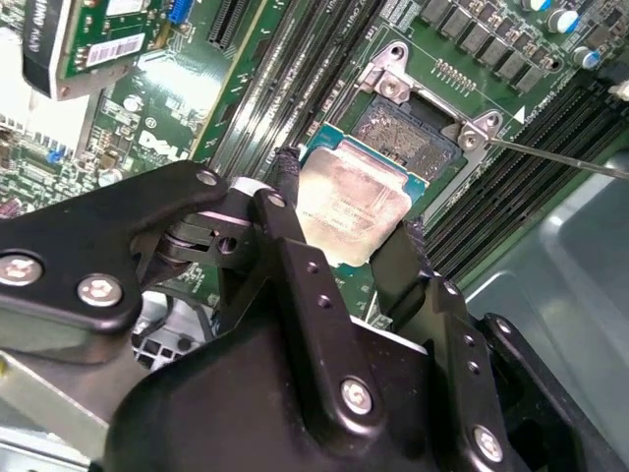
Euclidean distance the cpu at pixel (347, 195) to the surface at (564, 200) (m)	0.14
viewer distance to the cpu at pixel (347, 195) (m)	0.14
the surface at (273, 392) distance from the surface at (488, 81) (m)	0.17
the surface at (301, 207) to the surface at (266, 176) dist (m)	0.06
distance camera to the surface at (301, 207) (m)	0.14
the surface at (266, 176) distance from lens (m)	0.20
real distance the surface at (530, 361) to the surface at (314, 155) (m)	0.09
